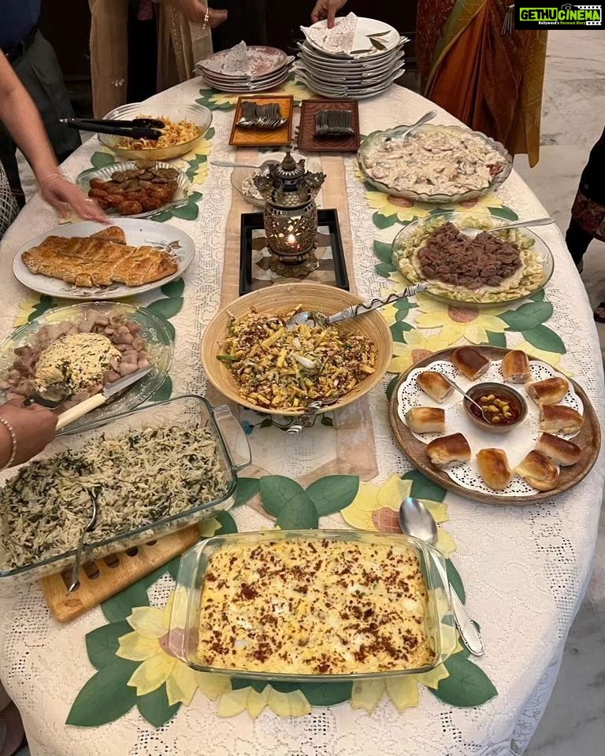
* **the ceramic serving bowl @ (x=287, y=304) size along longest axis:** 0.31 metres
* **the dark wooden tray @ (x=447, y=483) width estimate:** 0.31 metres
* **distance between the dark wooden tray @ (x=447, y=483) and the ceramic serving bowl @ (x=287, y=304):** 0.45 metres
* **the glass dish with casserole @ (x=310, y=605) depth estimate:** 1.14 metres
